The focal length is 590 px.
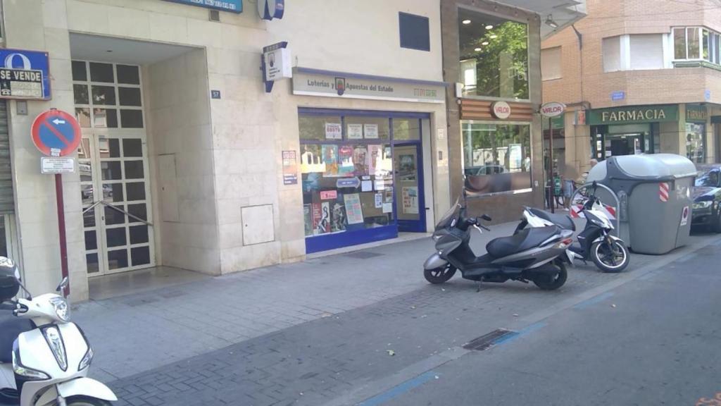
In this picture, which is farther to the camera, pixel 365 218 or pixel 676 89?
pixel 676 89

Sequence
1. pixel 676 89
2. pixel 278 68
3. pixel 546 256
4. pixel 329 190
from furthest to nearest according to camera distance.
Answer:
pixel 676 89
pixel 329 190
pixel 278 68
pixel 546 256

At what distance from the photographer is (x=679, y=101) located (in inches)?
930

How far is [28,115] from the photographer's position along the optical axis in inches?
308

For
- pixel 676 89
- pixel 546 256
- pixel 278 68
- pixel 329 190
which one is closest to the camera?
pixel 546 256

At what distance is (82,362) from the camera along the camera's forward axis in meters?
3.85

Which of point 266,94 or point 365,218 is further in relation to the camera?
point 365,218

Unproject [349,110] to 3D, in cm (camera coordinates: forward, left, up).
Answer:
(1236, 23, 194)

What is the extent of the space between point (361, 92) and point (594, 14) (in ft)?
53.4

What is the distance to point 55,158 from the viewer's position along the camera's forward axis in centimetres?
759

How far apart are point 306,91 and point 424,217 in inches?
189

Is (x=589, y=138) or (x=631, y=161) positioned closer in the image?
(x=631, y=161)

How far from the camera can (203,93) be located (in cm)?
988

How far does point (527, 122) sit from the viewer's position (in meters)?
17.0

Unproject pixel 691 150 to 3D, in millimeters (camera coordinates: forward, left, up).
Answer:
(27250, -15316, 2425)

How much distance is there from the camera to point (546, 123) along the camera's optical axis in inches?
1056

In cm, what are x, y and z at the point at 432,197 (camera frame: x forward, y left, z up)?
(1425, -174, 14)

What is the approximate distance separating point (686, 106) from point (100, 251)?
2442cm

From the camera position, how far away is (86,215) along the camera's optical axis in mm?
10062

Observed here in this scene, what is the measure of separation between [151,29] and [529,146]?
11.6 meters

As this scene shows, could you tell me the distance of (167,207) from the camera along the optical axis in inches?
432

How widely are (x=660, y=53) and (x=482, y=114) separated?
12.8 m

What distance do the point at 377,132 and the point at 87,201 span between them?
6.10 metres
